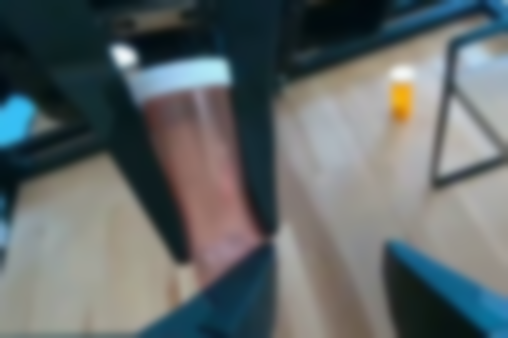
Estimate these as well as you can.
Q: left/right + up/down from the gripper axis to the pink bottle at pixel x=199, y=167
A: 38 mm left and 26 mm up
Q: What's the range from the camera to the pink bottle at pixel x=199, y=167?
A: roughly 104 mm
